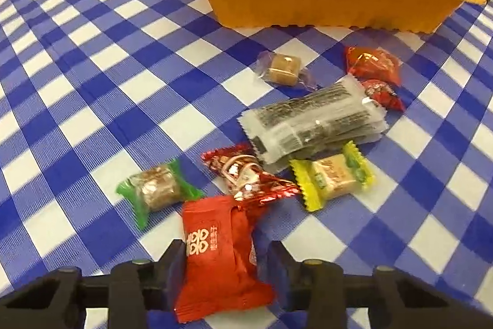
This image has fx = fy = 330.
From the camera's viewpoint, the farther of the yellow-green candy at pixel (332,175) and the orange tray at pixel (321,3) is the orange tray.
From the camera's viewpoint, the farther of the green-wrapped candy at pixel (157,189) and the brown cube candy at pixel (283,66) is the brown cube candy.
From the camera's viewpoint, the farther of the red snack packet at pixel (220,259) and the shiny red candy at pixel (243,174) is the shiny red candy.
